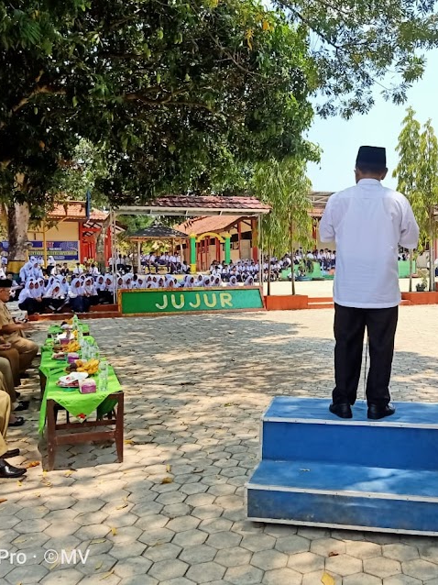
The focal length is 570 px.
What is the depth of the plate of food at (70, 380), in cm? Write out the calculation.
Edges: (59, 377), (87, 377)
Actual size ~ 22.3 cm
Size in the image = 87 - 59 = 28 px
Depth = focal length * actual size / size in the image = 570 * 22.3 / 28 = 454.0 cm
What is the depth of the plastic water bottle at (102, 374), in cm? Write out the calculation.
Edges: (103, 358), (101, 391)
Actual size ~ 27.9 cm
Size in the image = sqrt((103 - 101)**2 + (391 - 358)**2) = 33 px
Depth = focal length * actual size / size in the image = 570 * 27.9 / 33 = 481.9 cm
